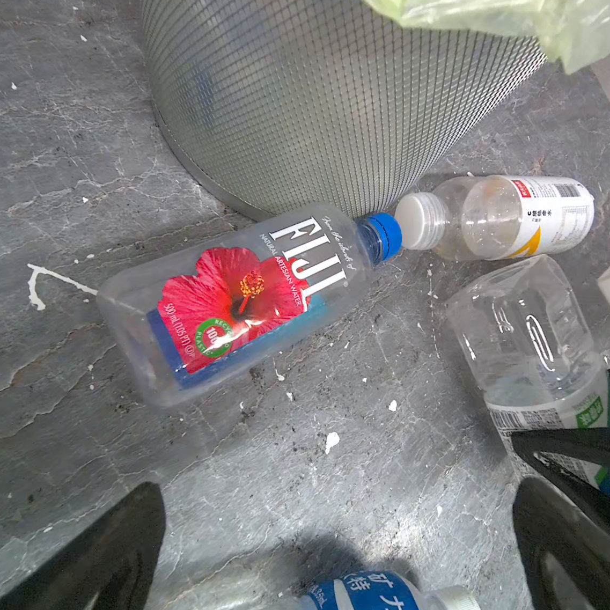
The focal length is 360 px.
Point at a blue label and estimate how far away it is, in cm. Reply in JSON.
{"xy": [364, 603], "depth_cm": 16.7}
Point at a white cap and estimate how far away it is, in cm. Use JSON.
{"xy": [421, 214], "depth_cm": 26.1}
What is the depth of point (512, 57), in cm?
14.9
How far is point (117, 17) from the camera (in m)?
0.261
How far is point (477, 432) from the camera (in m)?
0.280
